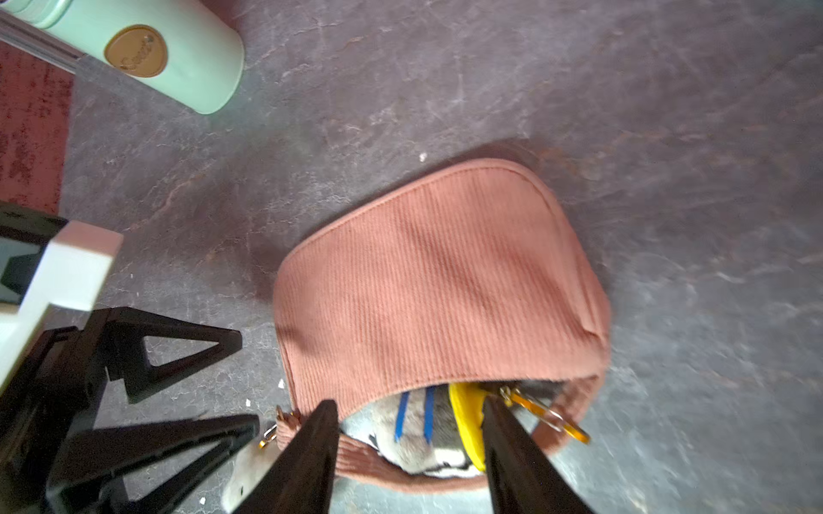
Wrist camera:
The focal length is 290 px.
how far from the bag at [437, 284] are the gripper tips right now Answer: About 111 millimetres.
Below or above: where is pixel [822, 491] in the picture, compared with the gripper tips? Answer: Below.
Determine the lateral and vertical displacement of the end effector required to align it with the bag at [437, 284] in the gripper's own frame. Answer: Right 20 millimetres; down 21 millimetres.
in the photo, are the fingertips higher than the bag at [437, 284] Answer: No.
